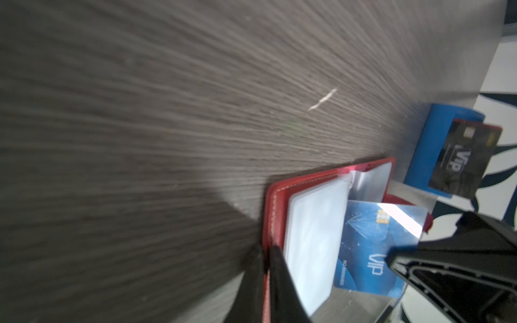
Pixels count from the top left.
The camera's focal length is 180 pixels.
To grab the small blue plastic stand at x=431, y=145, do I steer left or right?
Right

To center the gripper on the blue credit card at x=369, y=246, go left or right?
Right

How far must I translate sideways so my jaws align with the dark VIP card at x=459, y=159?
Right: 240 mm

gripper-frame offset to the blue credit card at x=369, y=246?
Right: 79 mm / down: 26 mm / forward: 28 mm

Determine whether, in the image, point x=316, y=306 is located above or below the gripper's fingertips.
Below

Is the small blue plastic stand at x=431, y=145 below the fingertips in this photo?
No

